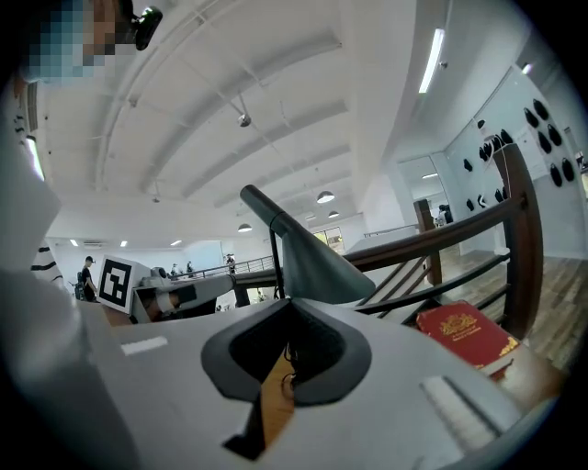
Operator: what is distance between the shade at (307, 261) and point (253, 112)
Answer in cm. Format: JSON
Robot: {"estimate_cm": 318}
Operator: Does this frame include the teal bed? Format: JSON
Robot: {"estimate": false}
